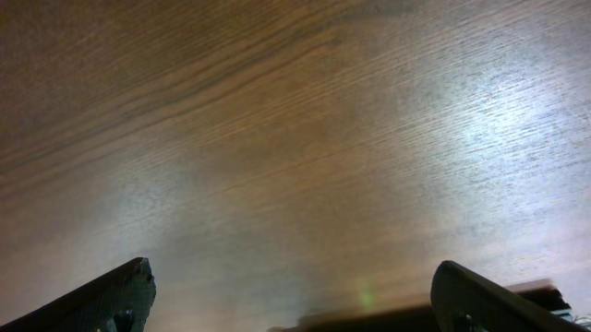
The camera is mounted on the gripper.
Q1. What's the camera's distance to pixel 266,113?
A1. 21.1 centimetres.

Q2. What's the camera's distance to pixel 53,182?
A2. 26.3 centimetres.

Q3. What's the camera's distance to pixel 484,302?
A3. 7.1 centimetres.

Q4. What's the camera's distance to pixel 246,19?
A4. 17.7 centimetres.

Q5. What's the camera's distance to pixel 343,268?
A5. 30.4 centimetres.

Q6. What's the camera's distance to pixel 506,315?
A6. 6.4 centimetres.

